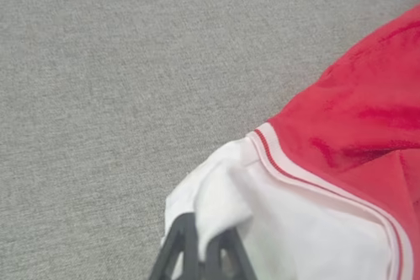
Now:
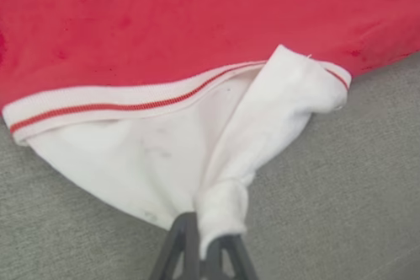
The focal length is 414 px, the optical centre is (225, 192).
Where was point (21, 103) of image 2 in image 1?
out of view
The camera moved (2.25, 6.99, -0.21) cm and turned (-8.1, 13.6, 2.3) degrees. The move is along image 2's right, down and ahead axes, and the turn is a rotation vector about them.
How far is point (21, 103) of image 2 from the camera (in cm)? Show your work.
In image 1: out of view, so can't triangulate
Depth: about 16.8 cm
